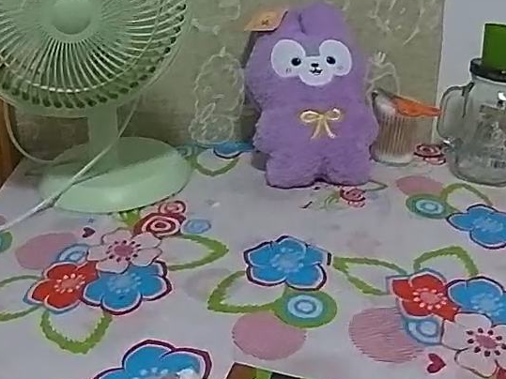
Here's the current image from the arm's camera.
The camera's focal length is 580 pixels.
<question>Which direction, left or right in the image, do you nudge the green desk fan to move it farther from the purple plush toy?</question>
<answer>left</answer>
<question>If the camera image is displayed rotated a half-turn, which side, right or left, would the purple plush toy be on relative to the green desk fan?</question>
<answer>left</answer>
